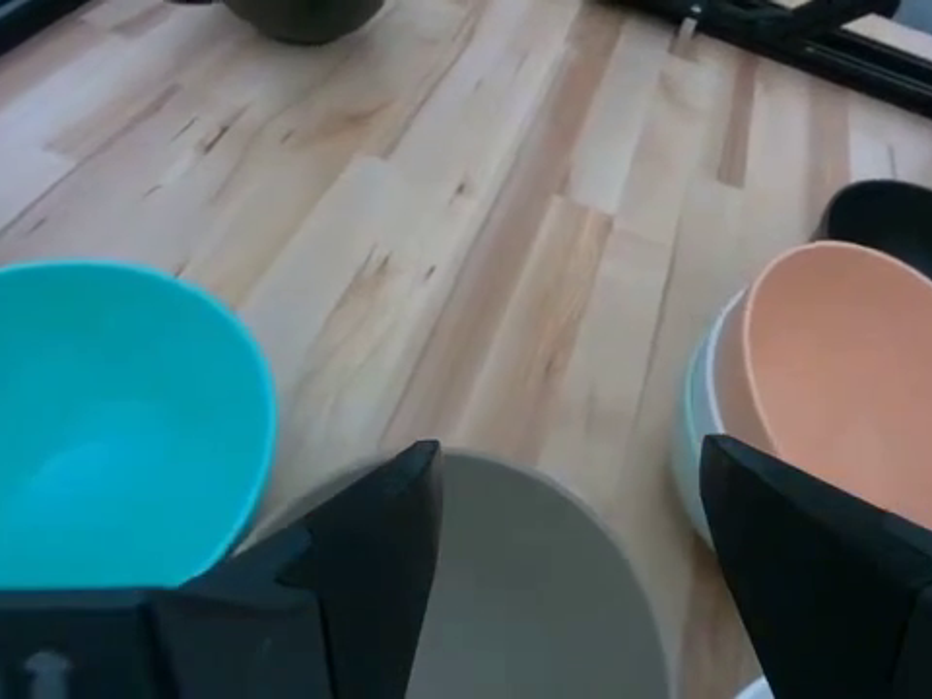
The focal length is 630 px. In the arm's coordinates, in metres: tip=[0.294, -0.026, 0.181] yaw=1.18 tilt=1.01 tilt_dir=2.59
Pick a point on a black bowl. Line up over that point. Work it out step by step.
Black bowl: pixel (886, 214)
Going straight down, the gripper lands at: (431, 666)
Offset right in the image ≈ 0.267 m
Offset up in the image ≈ 0.263 m
Image right, in the arm's axes = (cos(yaw), sin(yaw)) = (cos(1.18), sin(1.18)) = (0.381, 0.925)
Image up, in the arm's axes = (-sin(yaw), cos(yaw)) = (-0.925, 0.381)
Move = offset right · image right + offset up · image up = 0.267 · (0.381, 0.925) + 0.263 · (-0.925, 0.381) = (-0.142, 0.347) m
Target = tip + move = (0.294, -0.026) + (-0.142, 0.347) = (0.152, 0.321) m
Distance to move = √((-0.142)² + 0.347²) = 0.375 m
Lined up before the move (within 0.02 m)? 0.375 ≥ 0.02, so no
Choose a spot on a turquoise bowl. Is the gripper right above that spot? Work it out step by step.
Turquoise bowl: pixel (80, 400)
Going straight down, the gripper lands at: (431, 666)
Offset right in the image ≈ -0.157 m
Offset up in the image ≈ 0.092 m
Image right, in the arm's axes = (cos(yaw), sin(yaw)) = (cos(1.18), sin(1.18)) = (0.381, 0.925)
Image up, in the arm's axes = (-sin(yaw), cos(yaw)) = (-0.925, 0.381)
Move = offset right · image right + offset up · image up = -0.157 · (0.381, 0.925) + 0.092 · (-0.925, 0.381) = (-0.145, -0.110) m
Target = tip + move = (0.294, -0.026) + (-0.145, -0.110) = (0.149, -0.136) m
Distance to move = √((-0.145)² + (-0.110)²) = 0.182 m
Lined up (within 0.02 m)? 0.182 ≥ 0.02, so no
